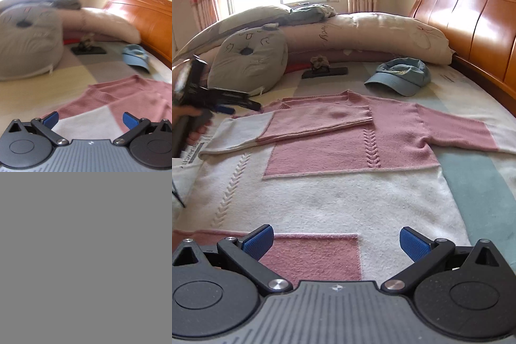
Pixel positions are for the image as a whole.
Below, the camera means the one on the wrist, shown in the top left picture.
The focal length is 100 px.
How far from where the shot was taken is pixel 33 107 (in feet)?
0.62

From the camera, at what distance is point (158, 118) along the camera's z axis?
20.3 cm

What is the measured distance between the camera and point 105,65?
1.223 feet

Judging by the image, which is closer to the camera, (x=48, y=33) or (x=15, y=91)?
(x=15, y=91)

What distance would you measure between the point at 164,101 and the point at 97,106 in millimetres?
236

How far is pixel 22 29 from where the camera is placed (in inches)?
9.94

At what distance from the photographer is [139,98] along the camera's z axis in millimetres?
245

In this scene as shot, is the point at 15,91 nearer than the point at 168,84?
Yes

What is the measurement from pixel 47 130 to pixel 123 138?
0.06 m

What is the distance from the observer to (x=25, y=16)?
25.6 cm

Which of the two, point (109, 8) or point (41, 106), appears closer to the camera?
point (41, 106)

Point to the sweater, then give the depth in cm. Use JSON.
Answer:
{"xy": [138, 95], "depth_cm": 25.1}

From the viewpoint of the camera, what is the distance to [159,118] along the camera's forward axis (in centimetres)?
20.3

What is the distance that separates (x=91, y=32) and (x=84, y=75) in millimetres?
385

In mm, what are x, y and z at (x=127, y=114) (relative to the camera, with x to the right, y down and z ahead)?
(55, 38, 120)

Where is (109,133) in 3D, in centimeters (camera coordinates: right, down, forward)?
(4.4, 8.9, 16.6)

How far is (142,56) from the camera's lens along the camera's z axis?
44.3 cm

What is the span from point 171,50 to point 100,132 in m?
0.88
